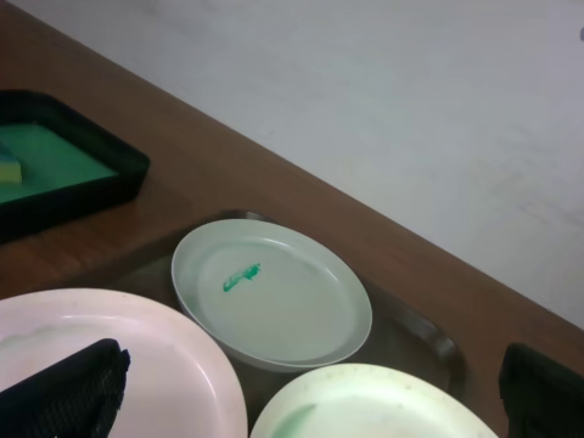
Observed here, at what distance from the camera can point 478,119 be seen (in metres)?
0.552

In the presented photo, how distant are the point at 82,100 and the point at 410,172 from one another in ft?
1.685

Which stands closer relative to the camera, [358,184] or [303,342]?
[303,342]

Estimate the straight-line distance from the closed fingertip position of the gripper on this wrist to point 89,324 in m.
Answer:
0.232

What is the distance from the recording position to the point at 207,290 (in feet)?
1.162

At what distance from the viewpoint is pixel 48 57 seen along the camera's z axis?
2.311 ft

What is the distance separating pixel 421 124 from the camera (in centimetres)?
58.8

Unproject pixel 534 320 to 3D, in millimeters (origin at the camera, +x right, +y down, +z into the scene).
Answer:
(343, 143, 537)

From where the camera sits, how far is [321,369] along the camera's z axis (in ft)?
0.976

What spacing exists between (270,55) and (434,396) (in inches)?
22.03

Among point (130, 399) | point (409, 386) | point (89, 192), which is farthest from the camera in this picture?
point (89, 192)

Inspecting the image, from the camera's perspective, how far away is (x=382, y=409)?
11.73 inches

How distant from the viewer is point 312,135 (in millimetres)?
665

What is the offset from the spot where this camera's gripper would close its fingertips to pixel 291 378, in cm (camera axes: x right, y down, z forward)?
(-0.4, 9.0, 21.3)

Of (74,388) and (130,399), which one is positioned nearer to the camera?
(74,388)

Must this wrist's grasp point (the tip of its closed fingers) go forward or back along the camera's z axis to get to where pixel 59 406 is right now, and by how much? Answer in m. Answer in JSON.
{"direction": "back", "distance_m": 0.021}

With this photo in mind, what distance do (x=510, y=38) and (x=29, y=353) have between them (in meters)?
0.612

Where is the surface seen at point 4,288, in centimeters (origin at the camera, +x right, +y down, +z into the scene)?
(-20.2, 4.9, 28.6)

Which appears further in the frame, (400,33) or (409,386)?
(400,33)

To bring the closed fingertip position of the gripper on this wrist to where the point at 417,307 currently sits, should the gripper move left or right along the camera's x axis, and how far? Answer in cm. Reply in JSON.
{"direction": "right", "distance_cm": 14.4}

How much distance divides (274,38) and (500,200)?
43.7 centimetres

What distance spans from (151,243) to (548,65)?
1.749 ft

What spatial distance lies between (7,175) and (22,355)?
0.658ft

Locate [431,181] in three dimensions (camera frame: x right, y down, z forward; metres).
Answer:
(0.218, -0.058, 0.606)

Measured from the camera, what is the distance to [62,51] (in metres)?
0.754

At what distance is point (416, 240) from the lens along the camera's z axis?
2.014 feet

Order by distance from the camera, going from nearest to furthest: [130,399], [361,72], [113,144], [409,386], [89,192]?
[130,399] → [409,386] → [89,192] → [113,144] → [361,72]
